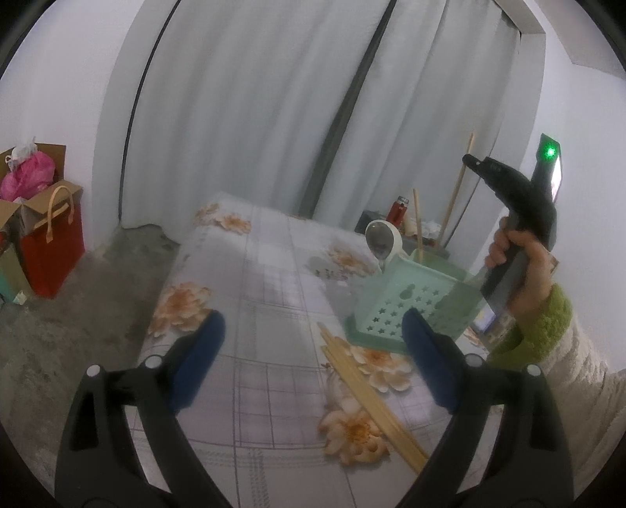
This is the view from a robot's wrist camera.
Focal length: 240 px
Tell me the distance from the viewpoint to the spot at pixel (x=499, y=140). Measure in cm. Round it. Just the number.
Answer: 116
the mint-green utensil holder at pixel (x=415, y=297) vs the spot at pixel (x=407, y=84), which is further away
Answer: spot at pixel (x=407, y=84)
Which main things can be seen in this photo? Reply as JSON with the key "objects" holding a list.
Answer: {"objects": ["table with a cloth", "green perforated basket", "ladle", "chopsticks or wooden sticks", "red bag", "cardboard box", "pink plastic bag", "curtains", "person's hand", "black handheld device with a green light", "gripper fingers"]}
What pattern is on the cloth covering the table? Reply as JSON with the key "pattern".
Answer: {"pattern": "large flowers over a checked or plaid background"}
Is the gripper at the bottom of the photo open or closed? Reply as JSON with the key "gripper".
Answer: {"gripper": "open"}
